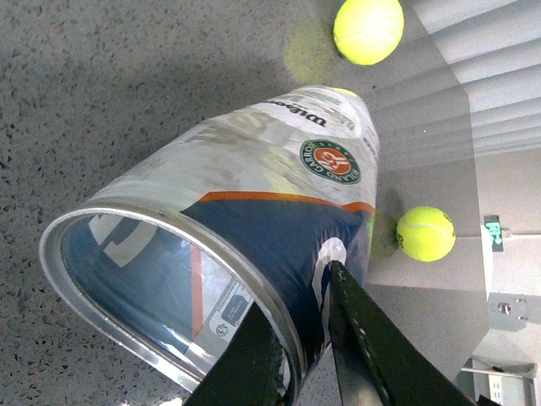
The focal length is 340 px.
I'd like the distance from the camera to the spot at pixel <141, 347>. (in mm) 136 millimeters
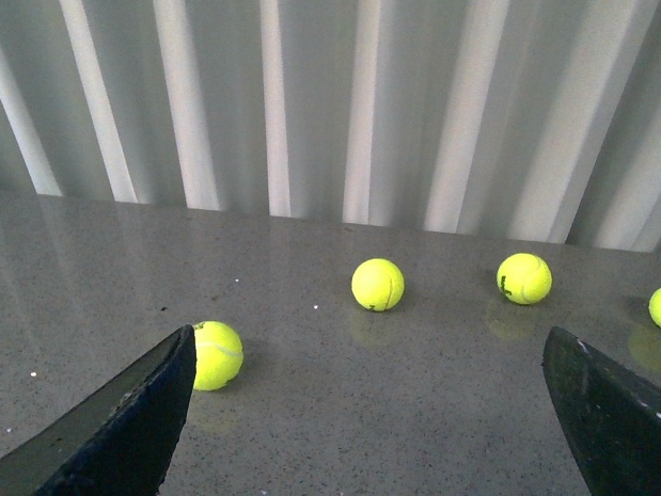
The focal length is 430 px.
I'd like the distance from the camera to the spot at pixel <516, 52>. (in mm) 603 millimeters
